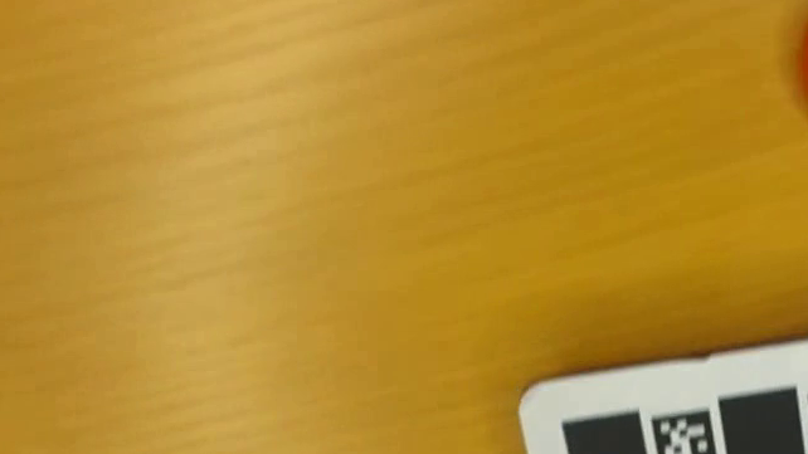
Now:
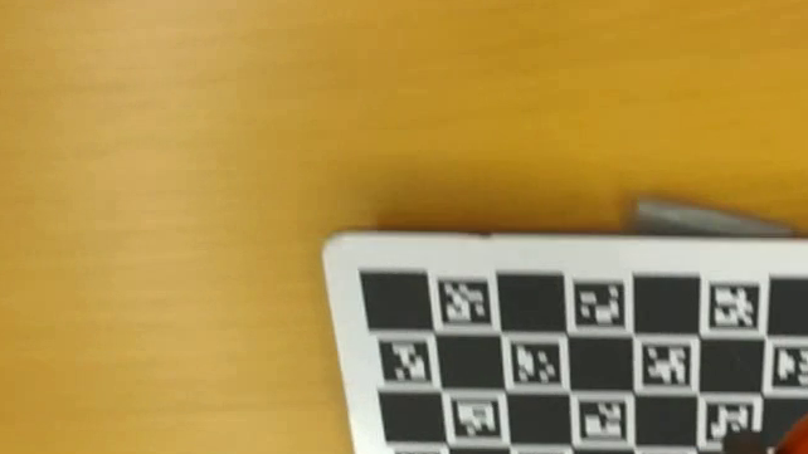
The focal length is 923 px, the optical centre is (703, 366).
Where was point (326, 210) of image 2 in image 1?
[517, 359]
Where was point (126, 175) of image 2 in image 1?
[287, 361]
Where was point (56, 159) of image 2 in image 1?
[211, 355]
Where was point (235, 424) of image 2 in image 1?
out of view
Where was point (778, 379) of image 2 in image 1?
out of view
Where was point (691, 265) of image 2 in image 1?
out of view
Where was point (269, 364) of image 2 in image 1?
out of view
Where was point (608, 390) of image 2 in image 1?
out of view
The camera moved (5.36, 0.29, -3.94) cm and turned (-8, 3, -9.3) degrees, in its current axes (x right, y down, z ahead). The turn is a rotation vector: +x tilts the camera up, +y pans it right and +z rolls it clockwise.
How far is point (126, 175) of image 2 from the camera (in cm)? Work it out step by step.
In image 1: (287, 361)
Lens distortion: small
Corrected for the turn = (287, 361) rotated by (8, -3, 9.3) degrees = (238, 155)
Parallax in x = 238 − 126 = 112 px
Pixels from centre = 238 − 703 = -465 px
Depth = (focal length × move right − pixels from centre × move ahead) ÷ parallax = (923 × 5.36 − (-465) × (-3.94)) ÷ 112 = (4947.28 − 1832.1) ÷ 112 = 3115.18 ÷ 112 = 27.8 cm
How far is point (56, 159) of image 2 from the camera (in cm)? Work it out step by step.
In image 1: (211, 355)
Lens distortion: small
Corrected for the turn = (211, 355) rotated by (8, -3, 9.3) degrees = (157, 135)
Parallax in x = 157 − 56 = 101 px
Pixels from centre = 157 − 703 = -546 px
Depth = (focal length × move right − pixels from centre × move ahead) ÷ parallax = (923 × 5.36 − (-546) × (-3.94)) ÷ 101 = (4947.28 − 2151.24) ÷ 101 = 2796.04 ÷ 101 = 27.7 cm
